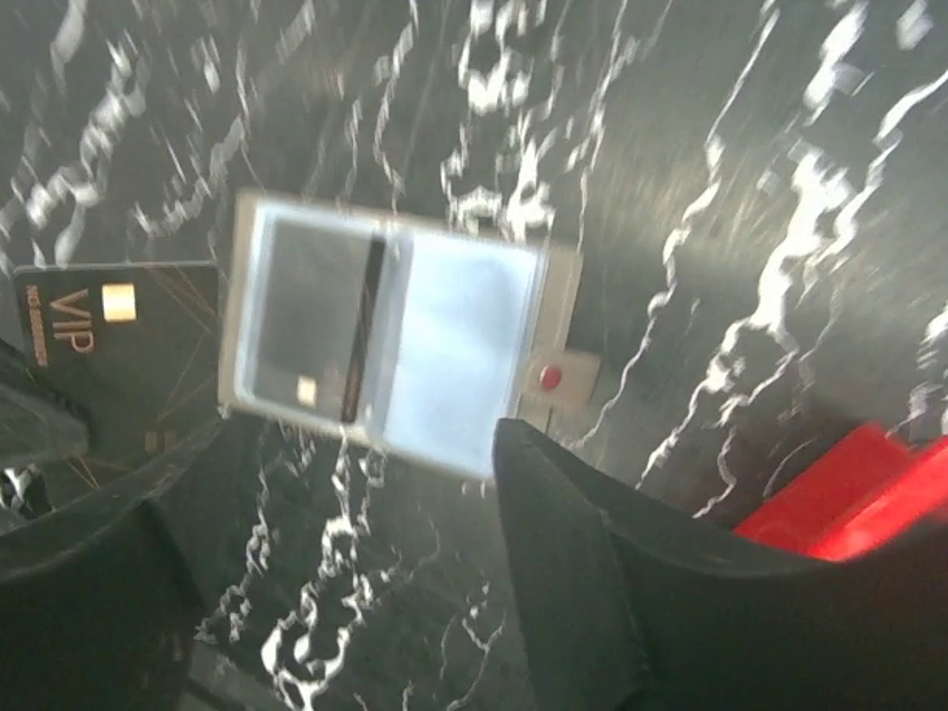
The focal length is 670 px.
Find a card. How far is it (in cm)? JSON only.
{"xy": [120, 322], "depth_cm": 19.3}
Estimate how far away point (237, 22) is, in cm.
31.1
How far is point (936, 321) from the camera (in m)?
0.226
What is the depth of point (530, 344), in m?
0.277
